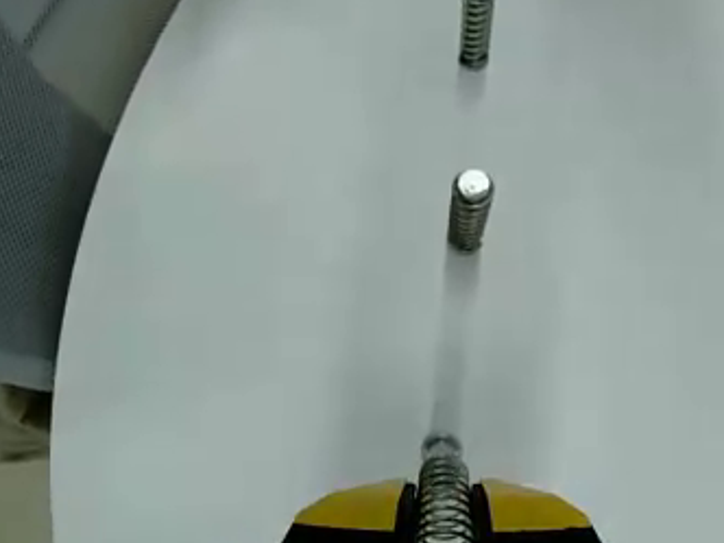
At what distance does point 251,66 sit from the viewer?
263 millimetres

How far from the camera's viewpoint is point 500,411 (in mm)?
189

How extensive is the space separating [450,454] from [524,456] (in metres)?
0.033

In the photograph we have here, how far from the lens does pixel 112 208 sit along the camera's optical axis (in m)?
0.252

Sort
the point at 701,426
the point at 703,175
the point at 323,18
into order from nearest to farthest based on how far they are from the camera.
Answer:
the point at 701,426
the point at 703,175
the point at 323,18

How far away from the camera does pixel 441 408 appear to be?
0.193 metres

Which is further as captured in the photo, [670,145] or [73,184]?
[73,184]

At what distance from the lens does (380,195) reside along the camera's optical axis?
22.5 centimetres

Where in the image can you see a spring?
(443, 537)

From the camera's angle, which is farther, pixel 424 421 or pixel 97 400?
pixel 97 400

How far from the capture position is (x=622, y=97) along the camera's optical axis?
221 millimetres

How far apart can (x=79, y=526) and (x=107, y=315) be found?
128 mm

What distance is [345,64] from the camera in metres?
0.252

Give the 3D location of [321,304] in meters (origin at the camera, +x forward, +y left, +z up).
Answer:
(0.215, 0.019, -0.015)

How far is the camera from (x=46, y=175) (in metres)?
0.255

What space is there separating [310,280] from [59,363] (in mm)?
168

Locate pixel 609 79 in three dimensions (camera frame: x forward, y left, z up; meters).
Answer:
(0.225, -0.140, 0.115)

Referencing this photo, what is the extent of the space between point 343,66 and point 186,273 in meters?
0.145
